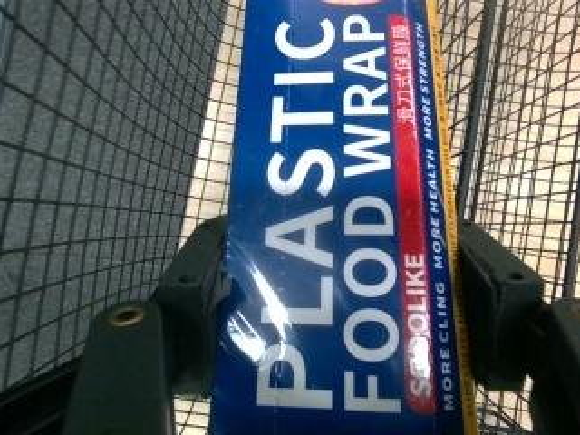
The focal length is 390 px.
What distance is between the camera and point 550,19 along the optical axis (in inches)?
11.92

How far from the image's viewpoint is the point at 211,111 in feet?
0.99

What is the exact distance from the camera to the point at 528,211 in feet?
0.99

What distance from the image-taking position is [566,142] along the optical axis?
302 millimetres

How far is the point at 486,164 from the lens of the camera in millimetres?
301

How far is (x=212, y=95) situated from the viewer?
30.1 centimetres

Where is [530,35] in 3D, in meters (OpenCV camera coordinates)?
(0.187, -0.142, 0.301)

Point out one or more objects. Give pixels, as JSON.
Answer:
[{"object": "plastic food wrap box", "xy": [338, 182]}, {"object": "wire basket", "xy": [48, 136]}]

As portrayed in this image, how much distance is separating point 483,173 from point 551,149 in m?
0.06

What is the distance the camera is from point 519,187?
301 mm

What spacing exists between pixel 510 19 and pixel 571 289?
9.66 inches

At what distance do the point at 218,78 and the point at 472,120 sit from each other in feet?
0.71

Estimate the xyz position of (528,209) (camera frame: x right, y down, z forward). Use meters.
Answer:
(0.185, -0.006, 0.301)

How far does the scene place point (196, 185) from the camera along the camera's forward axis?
0.30 m
